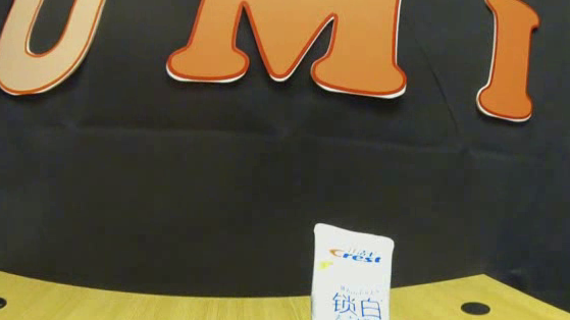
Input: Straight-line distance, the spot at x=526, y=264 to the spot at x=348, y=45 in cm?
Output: 70.1 cm.
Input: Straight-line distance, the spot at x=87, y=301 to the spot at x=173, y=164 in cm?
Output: 33.2 cm.
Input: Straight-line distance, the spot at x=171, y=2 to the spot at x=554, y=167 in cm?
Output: 87.7 cm.
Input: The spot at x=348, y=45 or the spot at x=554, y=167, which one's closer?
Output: The spot at x=348, y=45.
